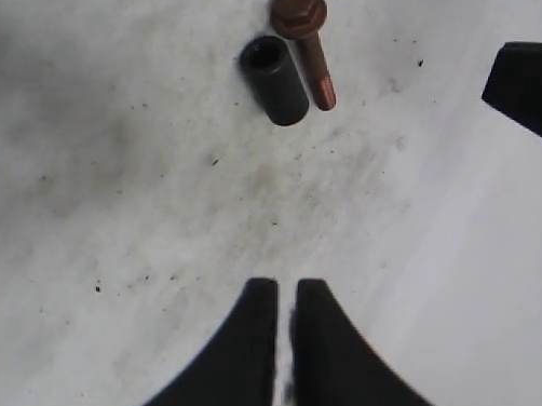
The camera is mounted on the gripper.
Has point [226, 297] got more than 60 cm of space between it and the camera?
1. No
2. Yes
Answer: 1
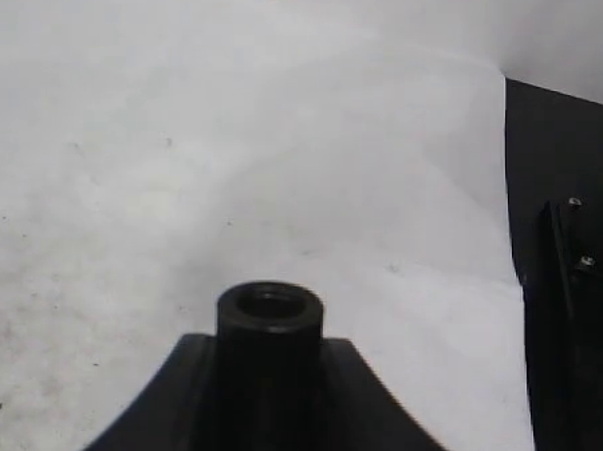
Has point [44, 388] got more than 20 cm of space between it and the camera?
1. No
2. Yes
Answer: 2
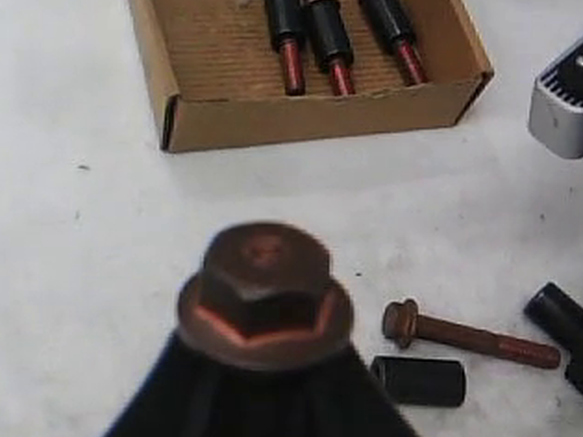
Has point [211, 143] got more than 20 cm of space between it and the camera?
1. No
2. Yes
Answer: 2
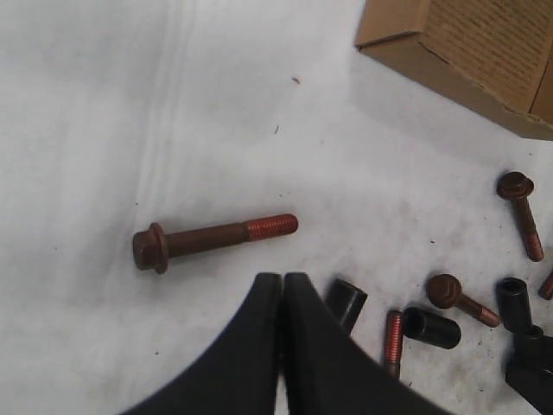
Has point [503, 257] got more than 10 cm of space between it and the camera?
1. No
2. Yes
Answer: 2
